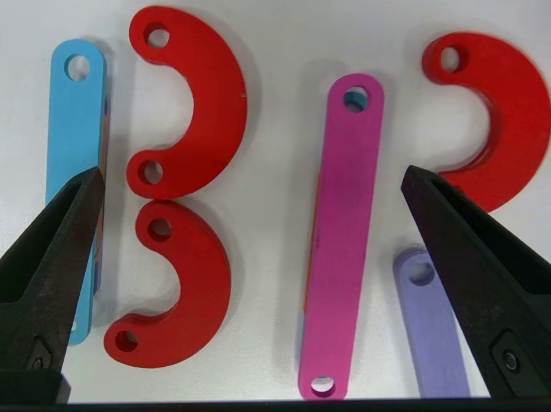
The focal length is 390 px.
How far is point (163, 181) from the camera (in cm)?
14.9
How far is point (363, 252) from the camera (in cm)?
14.8
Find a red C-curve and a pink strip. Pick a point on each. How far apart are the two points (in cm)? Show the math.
Red C-curve: pixel (497, 72), depth ~ 13.7 cm
Pink strip: pixel (351, 131), depth ~ 14.2 cm
Offset in the image plane ~ 5.5 cm
Depth offset = 14.2 - 13.7 = 0.5 cm
Total distance = sqrt(offset in the image plane**2 + depth offset**2) = sqrt(5.5**2 + 0.5**2) = 5.5 cm
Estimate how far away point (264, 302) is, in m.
0.162
